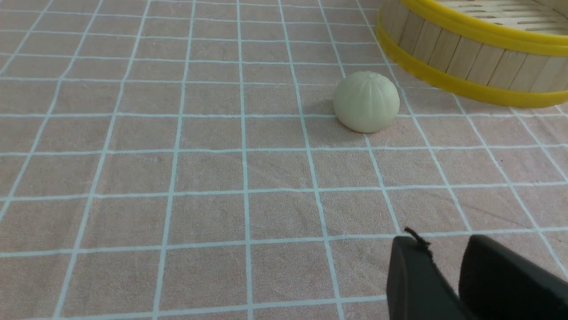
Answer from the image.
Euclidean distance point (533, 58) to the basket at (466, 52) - 5.0 centimeters.
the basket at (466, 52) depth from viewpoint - 34.0 centimeters.
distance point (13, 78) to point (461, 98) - 37.9 centimeters.
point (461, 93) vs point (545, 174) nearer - Point (545, 174).
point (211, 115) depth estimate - 31.5 centimeters.
